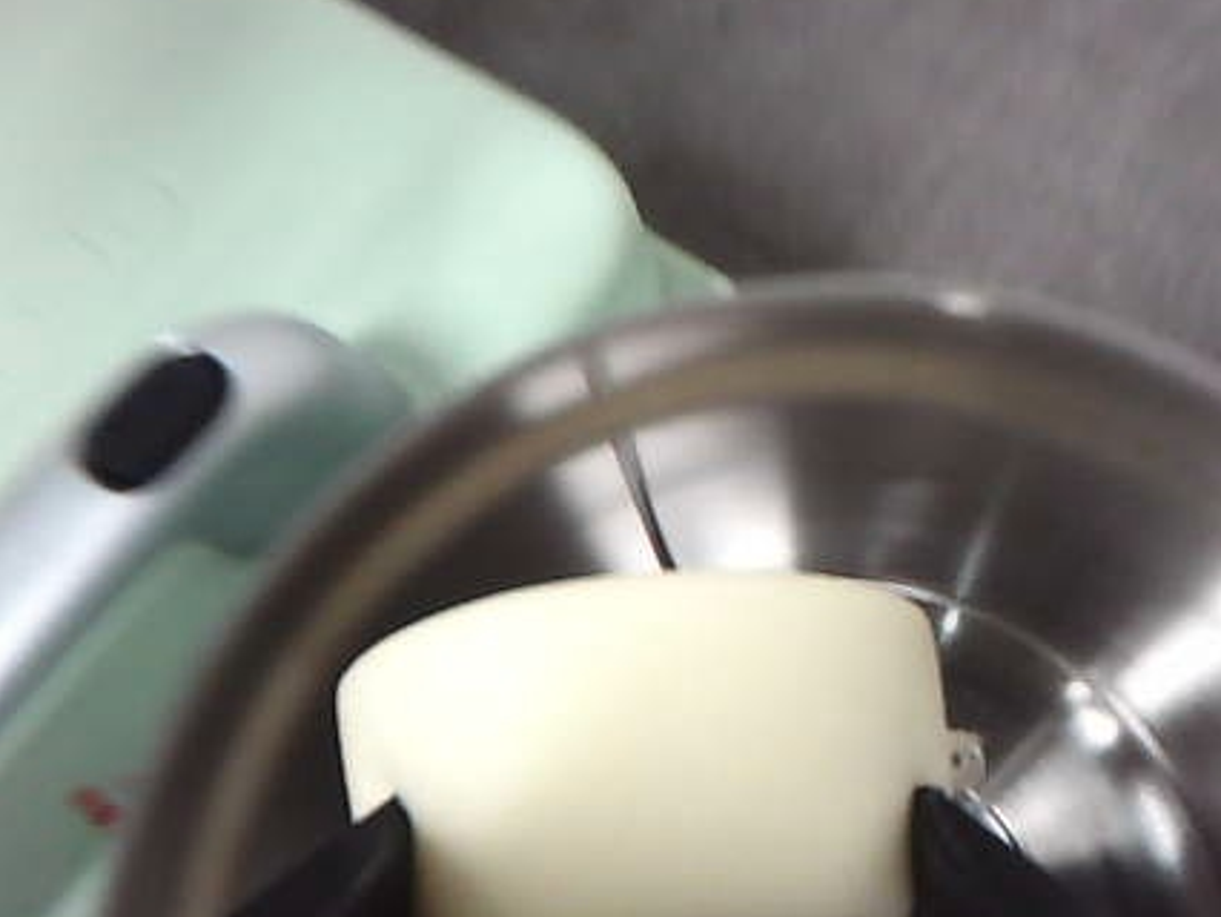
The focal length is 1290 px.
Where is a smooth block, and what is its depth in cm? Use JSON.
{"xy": [652, 772], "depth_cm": 10.1}
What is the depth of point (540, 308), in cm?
22.4
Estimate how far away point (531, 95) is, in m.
0.35
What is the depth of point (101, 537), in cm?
17.3
